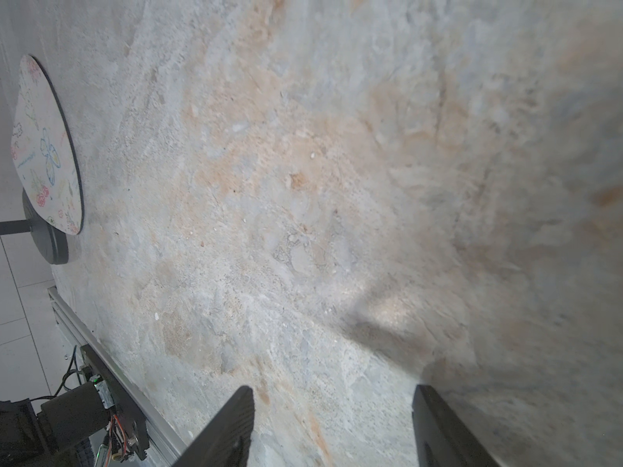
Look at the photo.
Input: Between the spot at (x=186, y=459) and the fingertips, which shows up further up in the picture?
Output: the fingertips
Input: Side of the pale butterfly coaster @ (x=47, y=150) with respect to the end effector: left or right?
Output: left
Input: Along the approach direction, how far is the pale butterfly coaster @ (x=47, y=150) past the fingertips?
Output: 26.1cm
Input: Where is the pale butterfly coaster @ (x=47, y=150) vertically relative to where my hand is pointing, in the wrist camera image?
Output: up 4.2cm
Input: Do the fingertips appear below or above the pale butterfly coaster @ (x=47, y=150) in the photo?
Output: below
